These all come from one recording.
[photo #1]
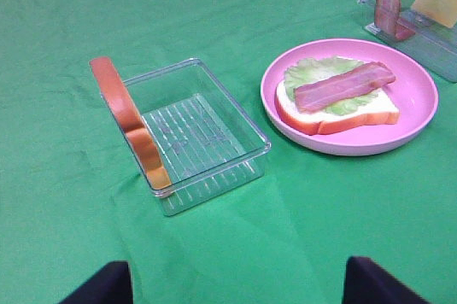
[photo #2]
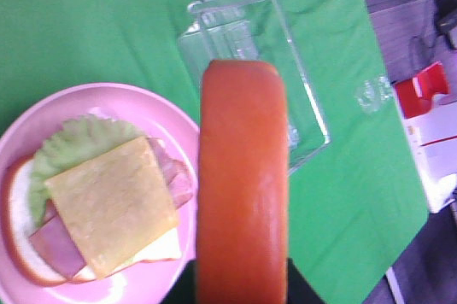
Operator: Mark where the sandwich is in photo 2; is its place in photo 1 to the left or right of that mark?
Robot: right
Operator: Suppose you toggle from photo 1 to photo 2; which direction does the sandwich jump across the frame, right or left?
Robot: left
